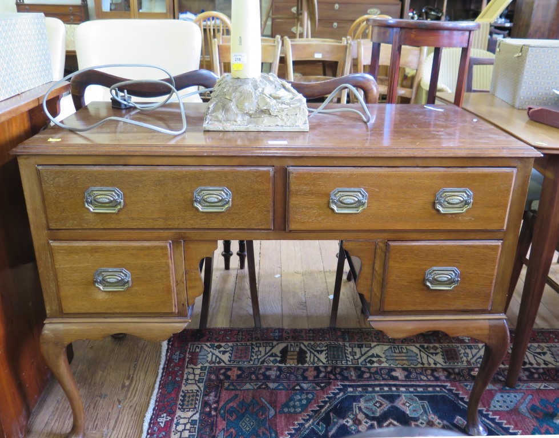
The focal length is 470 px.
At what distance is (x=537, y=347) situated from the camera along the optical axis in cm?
145

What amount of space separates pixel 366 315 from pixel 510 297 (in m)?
0.72

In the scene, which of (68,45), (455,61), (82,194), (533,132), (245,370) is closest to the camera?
(82,194)

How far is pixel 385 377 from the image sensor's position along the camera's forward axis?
4.35 ft

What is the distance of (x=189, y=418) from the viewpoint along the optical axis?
1180mm

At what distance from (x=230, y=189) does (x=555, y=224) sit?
764 mm

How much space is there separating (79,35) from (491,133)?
1.37m

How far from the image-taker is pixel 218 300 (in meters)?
1.68

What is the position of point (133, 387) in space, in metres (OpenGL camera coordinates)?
(-0.39, -0.46, -1.28)

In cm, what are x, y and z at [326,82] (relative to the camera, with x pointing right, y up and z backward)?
(11, 32, -112)

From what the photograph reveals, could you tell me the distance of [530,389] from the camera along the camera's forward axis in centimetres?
129

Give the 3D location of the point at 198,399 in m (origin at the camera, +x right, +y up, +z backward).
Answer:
(-0.21, -0.47, -1.24)

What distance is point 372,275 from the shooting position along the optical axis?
3.28ft

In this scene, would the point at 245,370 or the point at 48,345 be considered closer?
the point at 48,345

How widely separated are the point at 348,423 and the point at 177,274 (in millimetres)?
580

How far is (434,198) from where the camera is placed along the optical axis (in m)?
0.93

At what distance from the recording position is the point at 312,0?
119 inches

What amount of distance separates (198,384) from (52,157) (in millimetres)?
732

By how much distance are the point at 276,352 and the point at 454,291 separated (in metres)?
0.61

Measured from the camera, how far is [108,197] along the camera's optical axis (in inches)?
35.2

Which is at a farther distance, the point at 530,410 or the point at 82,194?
the point at 530,410

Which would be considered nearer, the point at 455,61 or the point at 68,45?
the point at 455,61

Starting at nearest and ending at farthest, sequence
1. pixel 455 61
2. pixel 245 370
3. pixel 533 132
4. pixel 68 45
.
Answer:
pixel 533 132 → pixel 245 370 → pixel 455 61 → pixel 68 45
